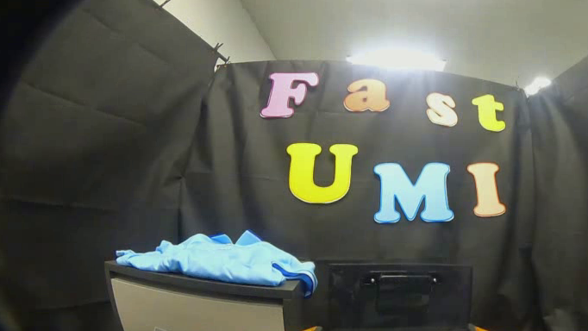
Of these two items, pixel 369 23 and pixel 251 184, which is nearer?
pixel 251 184

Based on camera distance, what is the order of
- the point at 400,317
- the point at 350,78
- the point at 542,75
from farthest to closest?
the point at 542,75
the point at 350,78
the point at 400,317

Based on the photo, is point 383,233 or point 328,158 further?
point 328,158

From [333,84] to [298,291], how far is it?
49.77 inches

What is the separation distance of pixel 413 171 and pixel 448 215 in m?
0.28

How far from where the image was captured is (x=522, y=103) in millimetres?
1228

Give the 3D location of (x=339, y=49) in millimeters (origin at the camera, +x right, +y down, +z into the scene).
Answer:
(364, -1476, 2881)

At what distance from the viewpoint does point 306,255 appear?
3.683 feet

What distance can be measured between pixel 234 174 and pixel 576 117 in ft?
5.37

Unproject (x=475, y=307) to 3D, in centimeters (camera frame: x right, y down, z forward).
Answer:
(74.5, 69.6, 87.5)

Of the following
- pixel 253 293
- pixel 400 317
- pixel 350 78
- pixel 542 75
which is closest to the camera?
pixel 253 293

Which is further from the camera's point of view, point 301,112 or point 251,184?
point 301,112

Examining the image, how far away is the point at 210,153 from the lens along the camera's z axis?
4.248 ft

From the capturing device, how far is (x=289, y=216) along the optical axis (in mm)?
1203

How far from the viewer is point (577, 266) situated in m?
0.61

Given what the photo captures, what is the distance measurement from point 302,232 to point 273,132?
0.56 metres

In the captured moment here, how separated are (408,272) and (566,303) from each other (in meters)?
0.87

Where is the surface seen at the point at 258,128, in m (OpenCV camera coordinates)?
(-0.183, -0.210, 1.373)

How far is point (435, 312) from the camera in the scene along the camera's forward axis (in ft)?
1.69

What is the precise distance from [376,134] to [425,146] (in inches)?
9.39

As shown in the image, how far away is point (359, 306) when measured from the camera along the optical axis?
55.2 cm

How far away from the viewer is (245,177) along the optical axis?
126.8cm

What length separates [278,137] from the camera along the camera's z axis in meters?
1.36
